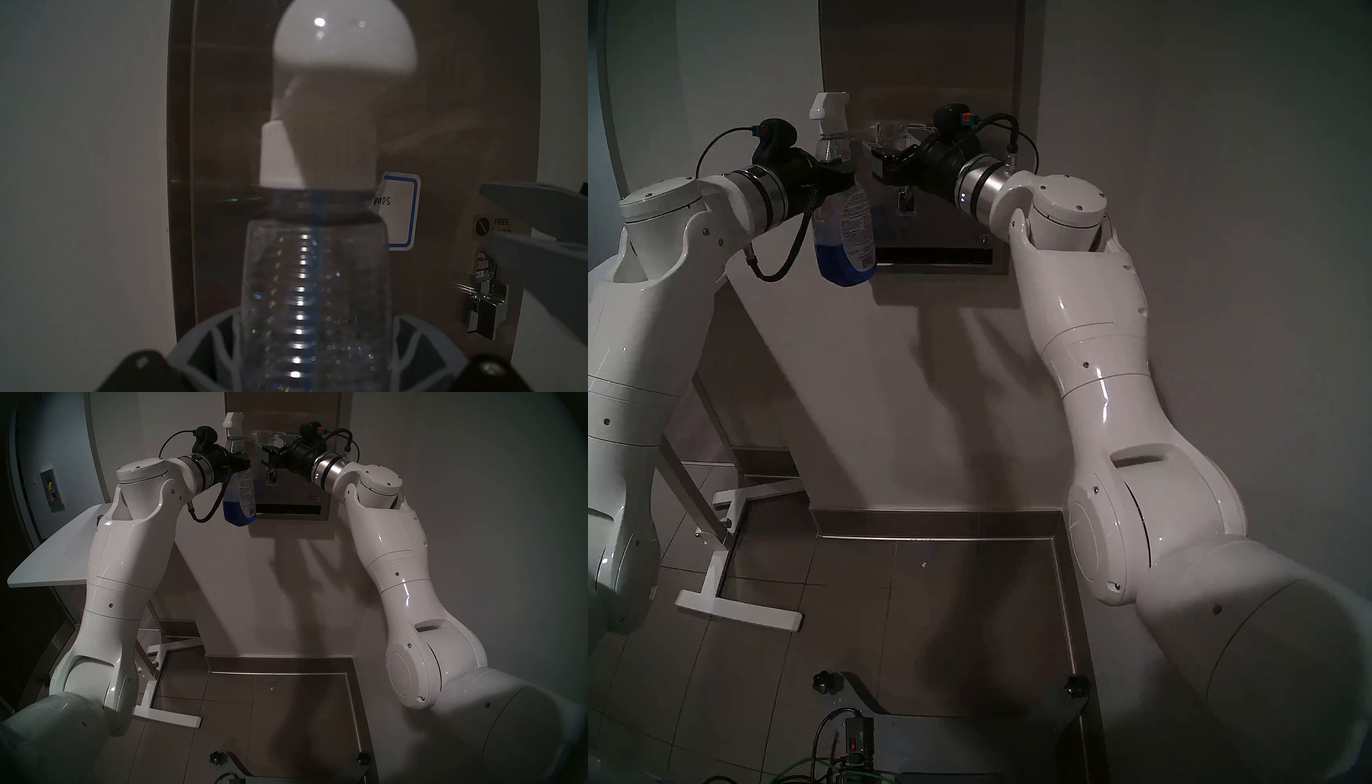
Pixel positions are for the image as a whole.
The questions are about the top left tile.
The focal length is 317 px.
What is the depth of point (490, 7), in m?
0.242
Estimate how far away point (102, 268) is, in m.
0.221
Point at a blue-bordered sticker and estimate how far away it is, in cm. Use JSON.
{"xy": [404, 209], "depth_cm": 24.1}
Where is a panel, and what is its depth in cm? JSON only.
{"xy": [468, 74], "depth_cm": 24.3}
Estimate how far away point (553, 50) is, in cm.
35.2
